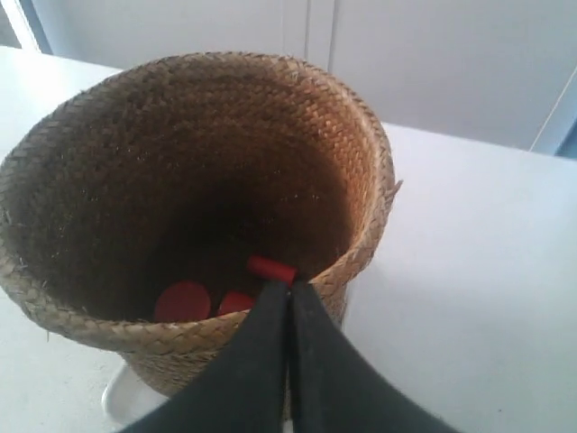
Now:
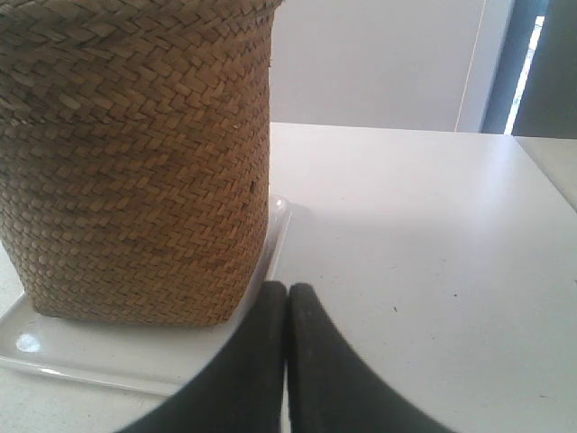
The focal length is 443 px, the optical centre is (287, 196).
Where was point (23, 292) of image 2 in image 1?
hidden
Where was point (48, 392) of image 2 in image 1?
out of view
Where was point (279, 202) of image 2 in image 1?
hidden
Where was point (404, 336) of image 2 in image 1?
out of view
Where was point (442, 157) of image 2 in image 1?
[527, 209]
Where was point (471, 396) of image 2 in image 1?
out of view
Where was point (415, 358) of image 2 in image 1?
out of view
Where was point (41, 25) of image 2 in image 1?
[169, 353]
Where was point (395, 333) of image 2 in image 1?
out of view
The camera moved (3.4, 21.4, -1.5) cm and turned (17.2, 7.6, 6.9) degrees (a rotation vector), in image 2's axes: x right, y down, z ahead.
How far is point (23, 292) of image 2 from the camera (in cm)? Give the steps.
In image 1: hidden, so can't triangulate
Estimated depth ≈ 37.9 cm
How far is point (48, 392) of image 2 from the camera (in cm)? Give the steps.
In image 1: out of view, so can't triangulate
Estimated depth ≈ 29.8 cm
